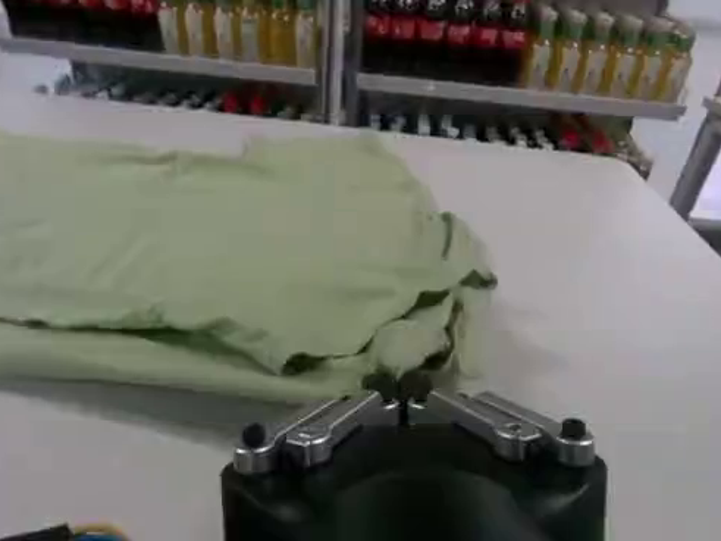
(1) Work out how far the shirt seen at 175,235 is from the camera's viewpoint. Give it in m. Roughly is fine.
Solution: 0.39
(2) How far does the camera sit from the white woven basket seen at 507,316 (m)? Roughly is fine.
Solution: white woven basket not visible
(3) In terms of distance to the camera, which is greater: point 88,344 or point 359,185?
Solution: point 359,185
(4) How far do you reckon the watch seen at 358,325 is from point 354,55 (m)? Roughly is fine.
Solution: no watch in this image
